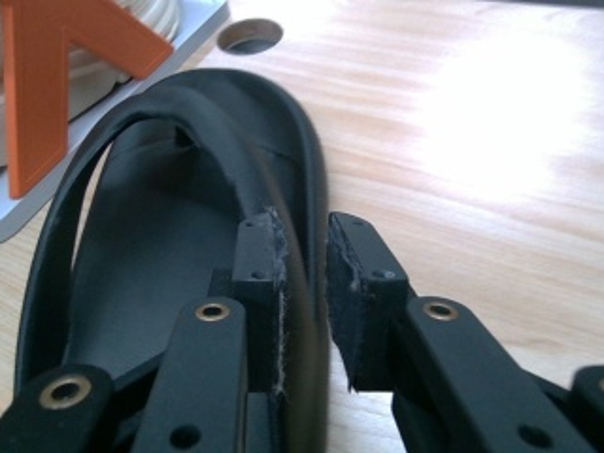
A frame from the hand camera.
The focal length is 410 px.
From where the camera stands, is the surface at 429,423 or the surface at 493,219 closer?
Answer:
The surface at 429,423.
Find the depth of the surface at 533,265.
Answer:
17.9cm.
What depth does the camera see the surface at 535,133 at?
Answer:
22.4cm.
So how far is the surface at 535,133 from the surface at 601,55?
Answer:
8.2cm.
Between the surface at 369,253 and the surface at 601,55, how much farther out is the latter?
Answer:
17.3cm.
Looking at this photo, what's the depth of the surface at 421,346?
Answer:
6.6cm.
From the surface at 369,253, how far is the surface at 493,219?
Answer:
13.4cm.
